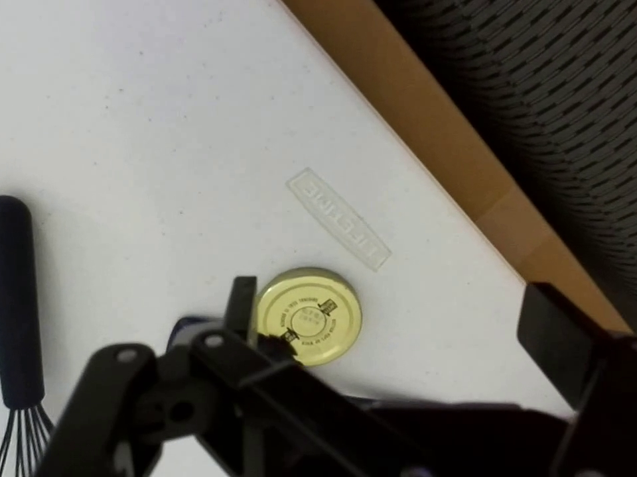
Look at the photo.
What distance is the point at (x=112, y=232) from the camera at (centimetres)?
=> 26.5
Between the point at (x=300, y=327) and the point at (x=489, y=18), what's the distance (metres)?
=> 0.226
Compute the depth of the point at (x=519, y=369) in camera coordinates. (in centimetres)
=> 33.7
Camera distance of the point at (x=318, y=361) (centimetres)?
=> 30.7
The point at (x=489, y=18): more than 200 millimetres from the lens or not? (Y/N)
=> Y.
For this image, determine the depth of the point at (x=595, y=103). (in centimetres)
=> 33.3
